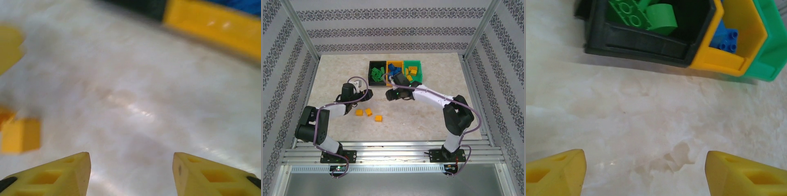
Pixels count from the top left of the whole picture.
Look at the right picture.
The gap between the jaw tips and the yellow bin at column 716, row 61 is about 183 millimetres.
